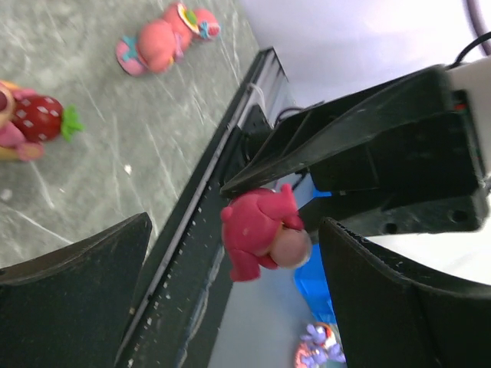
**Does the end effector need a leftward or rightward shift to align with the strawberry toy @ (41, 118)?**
My answer: left.

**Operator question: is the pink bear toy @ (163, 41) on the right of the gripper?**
No.

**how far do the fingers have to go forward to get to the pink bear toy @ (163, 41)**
Approximately 21 cm.

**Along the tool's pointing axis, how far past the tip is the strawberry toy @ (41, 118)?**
7 cm or so.

